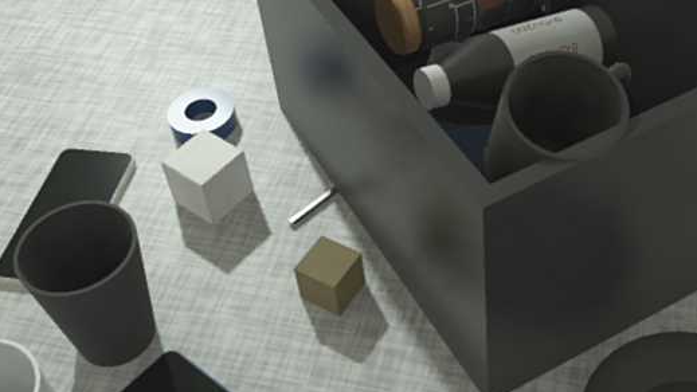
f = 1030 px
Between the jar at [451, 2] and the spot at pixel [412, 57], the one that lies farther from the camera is the spot at pixel [412, 57].
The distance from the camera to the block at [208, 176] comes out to 88.4 cm.
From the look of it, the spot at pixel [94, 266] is 83.6 cm from the camera.
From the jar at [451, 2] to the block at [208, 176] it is 25.3 cm.
